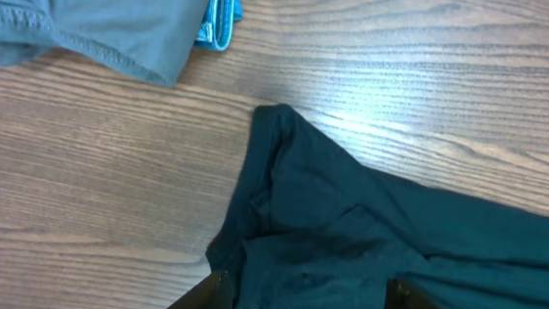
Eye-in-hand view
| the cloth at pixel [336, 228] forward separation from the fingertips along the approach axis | 18 centimeters |
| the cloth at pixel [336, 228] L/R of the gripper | right |
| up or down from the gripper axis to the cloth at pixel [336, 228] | down |
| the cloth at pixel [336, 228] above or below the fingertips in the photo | above |
